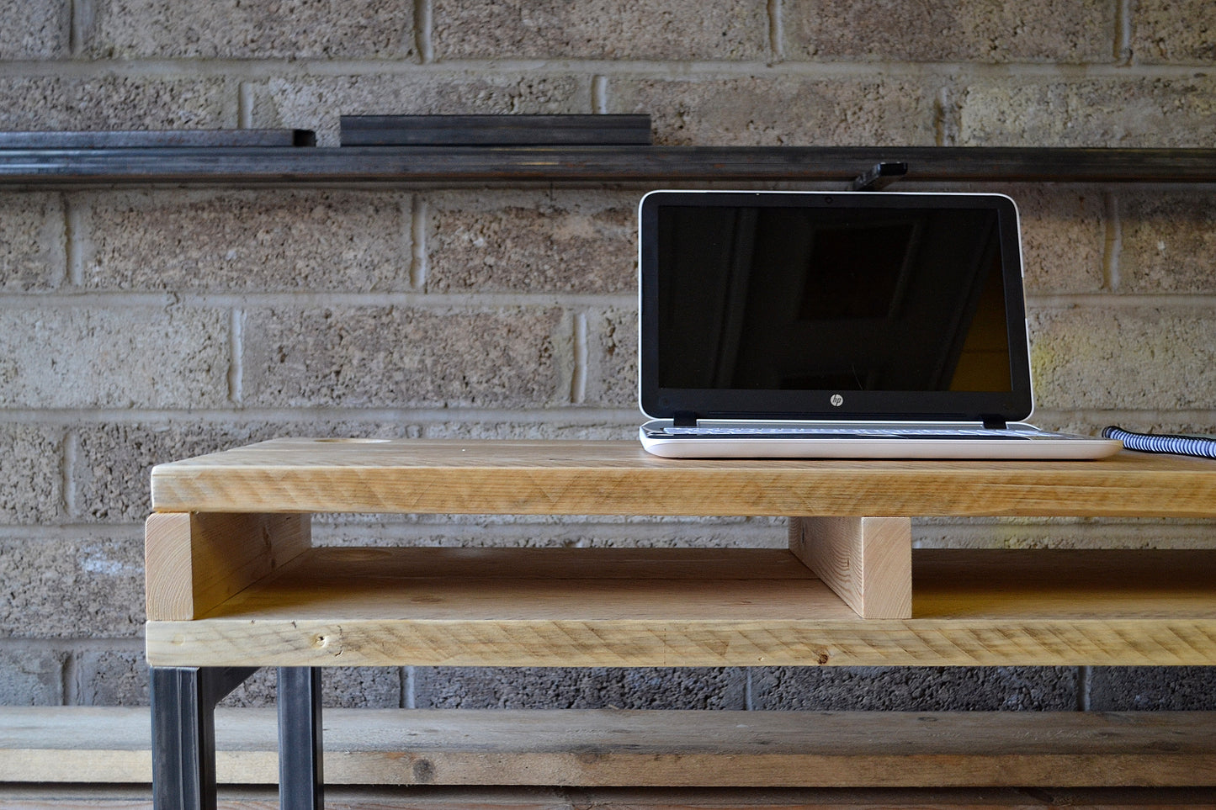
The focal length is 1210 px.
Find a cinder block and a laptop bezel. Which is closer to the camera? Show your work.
Cinder block: pixel (410, 98), depth ≈ 155.7 cm
Laptop bezel: pixel (825, 398), depth ≈ 117.3 cm
Compare the depths: 117.3 < 155.7
Answer: laptop bezel
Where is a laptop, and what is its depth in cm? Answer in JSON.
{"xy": [839, 326], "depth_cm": 119.2}
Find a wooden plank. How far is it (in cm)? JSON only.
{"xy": [213, 557], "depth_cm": 101.0}
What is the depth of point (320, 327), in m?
1.55
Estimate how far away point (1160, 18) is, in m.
1.57
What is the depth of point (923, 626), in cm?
96.5
